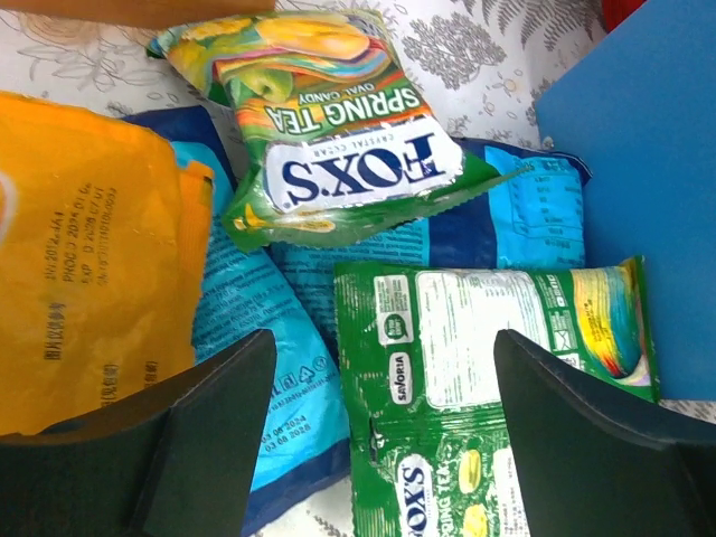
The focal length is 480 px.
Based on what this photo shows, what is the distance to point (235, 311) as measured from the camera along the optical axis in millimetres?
195

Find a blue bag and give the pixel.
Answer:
(253,326)

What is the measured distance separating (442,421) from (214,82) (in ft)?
0.568

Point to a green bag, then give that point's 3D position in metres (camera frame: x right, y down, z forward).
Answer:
(477, 326), at (0.050, 0.024, 0.198)

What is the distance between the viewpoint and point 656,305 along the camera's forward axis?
0.235m

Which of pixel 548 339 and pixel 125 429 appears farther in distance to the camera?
pixel 548 339

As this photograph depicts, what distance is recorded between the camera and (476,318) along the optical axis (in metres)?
0.199

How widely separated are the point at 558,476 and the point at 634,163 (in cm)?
20.9

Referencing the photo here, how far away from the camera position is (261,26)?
222mm

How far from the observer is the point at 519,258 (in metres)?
0.238

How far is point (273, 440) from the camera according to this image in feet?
0.651

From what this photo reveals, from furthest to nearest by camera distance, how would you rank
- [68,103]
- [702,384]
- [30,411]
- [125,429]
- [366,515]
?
[68,103]
[702,384]
[366,515]
[30,411]
[125,429]

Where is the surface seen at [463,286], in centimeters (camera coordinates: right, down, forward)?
(4.5, 0.8, 20.2)

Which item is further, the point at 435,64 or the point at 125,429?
the point at 435,64

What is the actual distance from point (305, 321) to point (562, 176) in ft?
0.551

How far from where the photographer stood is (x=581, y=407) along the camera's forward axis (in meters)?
0.081

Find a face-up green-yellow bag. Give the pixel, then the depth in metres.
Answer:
[342, 145], 0.206 metres

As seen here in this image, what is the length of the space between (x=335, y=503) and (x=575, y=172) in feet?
0.728

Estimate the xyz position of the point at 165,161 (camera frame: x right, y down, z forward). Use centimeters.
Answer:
(-6.4, -3.5, 16.5)

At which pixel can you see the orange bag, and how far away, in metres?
[29,258], 0.132 metres

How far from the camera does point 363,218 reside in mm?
198
